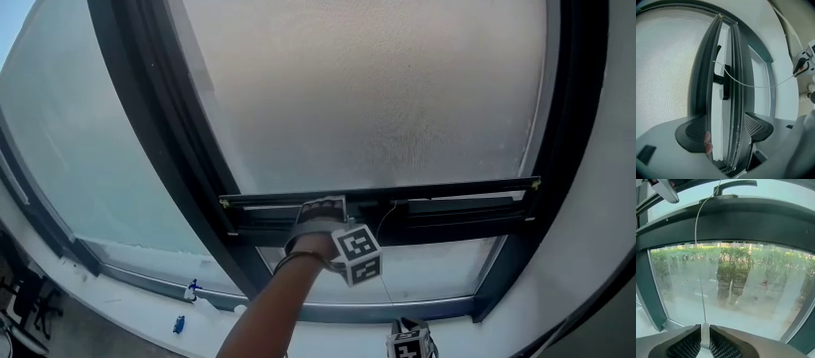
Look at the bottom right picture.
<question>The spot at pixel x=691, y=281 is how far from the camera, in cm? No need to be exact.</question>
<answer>39 centimeters</answer>
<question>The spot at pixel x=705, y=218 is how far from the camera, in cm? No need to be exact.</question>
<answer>21 centimeters</answer>
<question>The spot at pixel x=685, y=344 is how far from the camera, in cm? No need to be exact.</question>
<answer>6 centimeters</answer>
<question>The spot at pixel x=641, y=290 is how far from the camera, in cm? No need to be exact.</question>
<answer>31 centimeters</answer>
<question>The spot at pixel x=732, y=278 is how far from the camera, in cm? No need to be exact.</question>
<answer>34 centimeters</answer>
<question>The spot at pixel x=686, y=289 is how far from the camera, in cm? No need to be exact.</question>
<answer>42 centimeters</answer>
